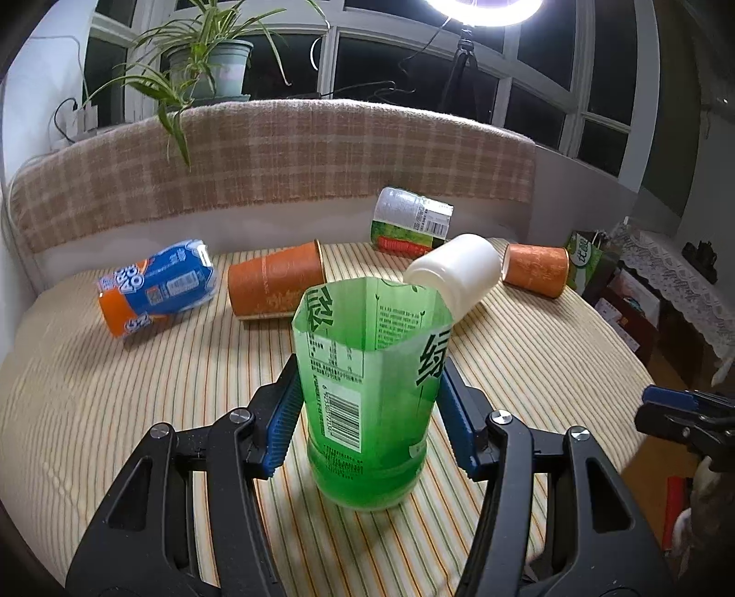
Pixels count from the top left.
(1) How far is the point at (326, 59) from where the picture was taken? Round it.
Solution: 80cm.
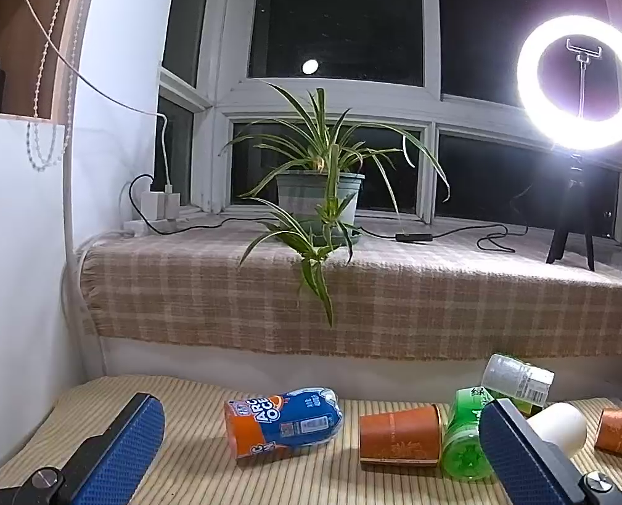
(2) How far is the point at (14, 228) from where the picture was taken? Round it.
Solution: 39cm.
